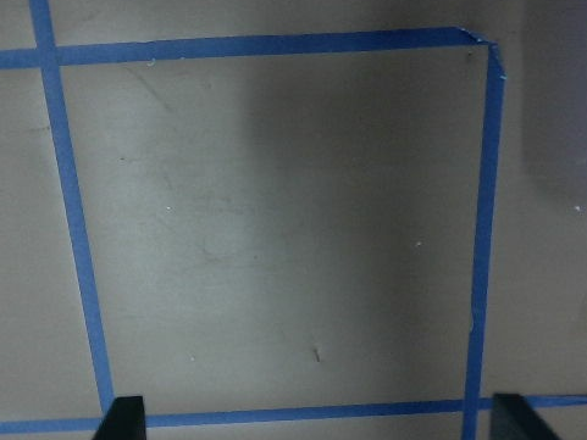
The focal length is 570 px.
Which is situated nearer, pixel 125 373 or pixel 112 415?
pixel 112 415

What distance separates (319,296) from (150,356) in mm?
115

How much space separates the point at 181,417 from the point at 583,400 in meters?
0.270

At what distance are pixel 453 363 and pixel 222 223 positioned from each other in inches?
6.97

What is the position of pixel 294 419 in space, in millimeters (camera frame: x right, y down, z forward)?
(1, 135, 387)

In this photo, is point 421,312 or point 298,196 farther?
point 421,312

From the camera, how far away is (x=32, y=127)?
30.8 centimetres

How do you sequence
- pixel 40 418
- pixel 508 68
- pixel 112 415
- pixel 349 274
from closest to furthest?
pixel 112 415 → pixel 508 68 → pixel 349 274 → pixel 40 418

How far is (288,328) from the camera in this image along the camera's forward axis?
0.361m

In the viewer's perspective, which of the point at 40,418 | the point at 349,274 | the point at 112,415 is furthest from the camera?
the point at 40,418

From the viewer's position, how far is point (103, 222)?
1.082ft

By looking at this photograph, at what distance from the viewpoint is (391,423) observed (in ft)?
1.282

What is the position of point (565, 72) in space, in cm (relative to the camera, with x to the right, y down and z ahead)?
(14.7, -8.0, 30.8)

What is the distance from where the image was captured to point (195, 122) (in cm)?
31.1

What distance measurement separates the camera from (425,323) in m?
0.363

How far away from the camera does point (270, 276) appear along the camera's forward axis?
0.347 metres

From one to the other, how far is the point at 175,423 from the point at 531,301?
24.5 cm

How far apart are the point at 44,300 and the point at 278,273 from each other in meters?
0.146

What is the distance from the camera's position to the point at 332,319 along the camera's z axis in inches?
14.18

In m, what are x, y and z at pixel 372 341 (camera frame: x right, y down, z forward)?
(0.051, 0.078, 0.367)

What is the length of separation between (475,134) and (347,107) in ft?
0.243

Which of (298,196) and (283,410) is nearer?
(298,196)

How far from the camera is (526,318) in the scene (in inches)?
14.37
